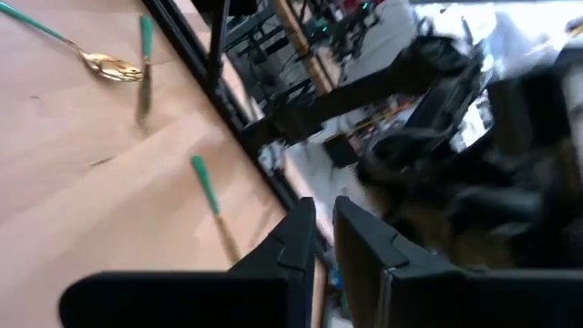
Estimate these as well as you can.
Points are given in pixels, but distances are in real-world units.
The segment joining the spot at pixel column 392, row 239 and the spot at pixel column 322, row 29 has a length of 215cm.
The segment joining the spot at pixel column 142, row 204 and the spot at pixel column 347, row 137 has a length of 387cm.
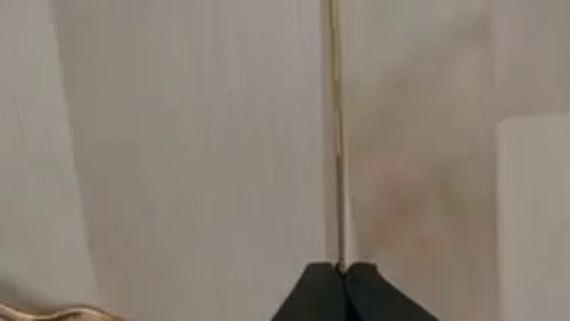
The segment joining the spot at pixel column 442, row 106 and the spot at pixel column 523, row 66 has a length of 3cm.
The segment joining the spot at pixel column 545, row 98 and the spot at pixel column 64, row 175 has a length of 16cm.
